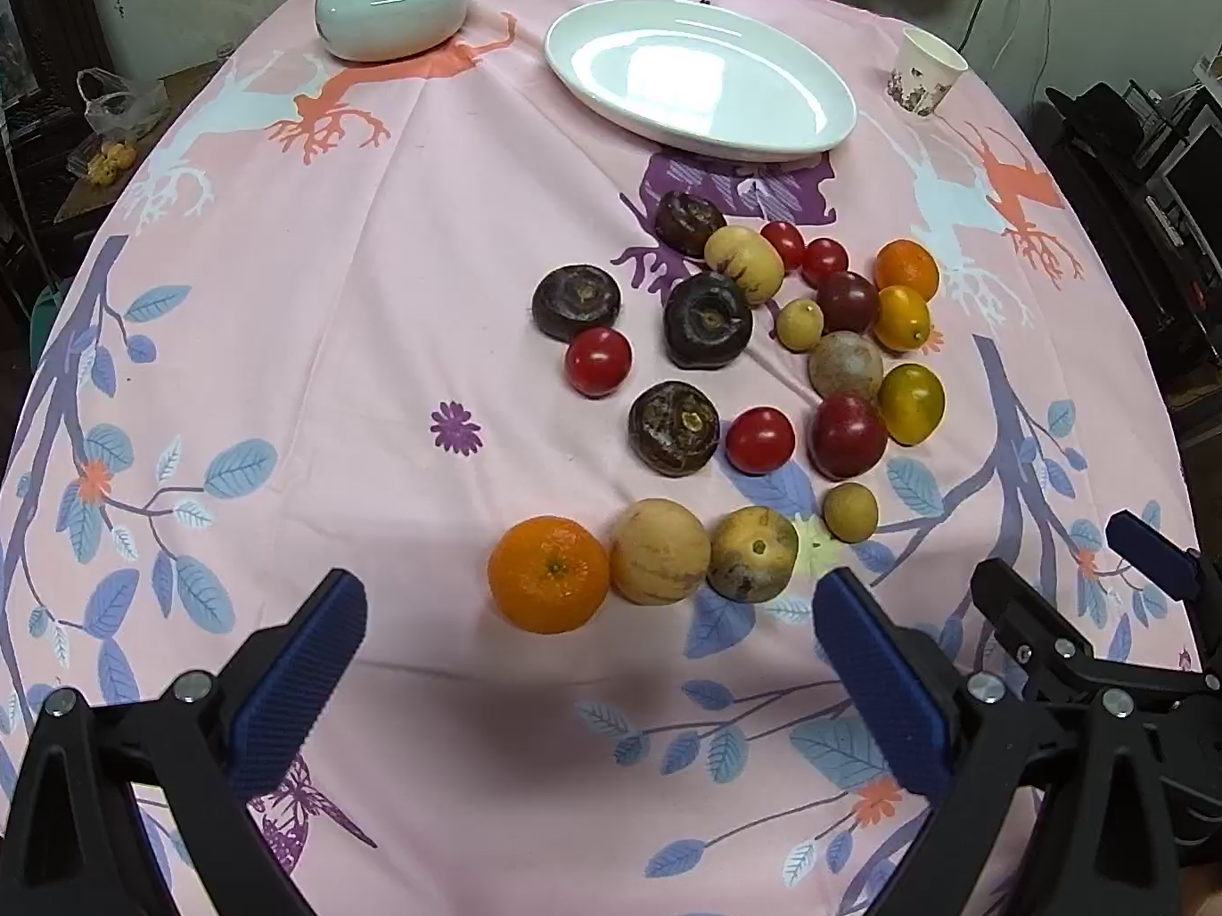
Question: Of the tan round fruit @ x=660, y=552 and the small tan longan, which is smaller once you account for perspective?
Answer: The small tan longan.

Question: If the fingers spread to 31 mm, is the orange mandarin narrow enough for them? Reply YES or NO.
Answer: NO.

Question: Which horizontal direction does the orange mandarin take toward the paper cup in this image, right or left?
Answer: Right.

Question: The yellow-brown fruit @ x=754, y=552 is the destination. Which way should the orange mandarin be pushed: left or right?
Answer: Right.

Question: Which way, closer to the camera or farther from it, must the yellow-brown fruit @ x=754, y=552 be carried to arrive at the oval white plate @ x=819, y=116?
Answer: Farther.

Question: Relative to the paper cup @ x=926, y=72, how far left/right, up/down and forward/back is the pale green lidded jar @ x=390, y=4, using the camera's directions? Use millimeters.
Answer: Left 475 mm / up 7 mm / back 39 mm.

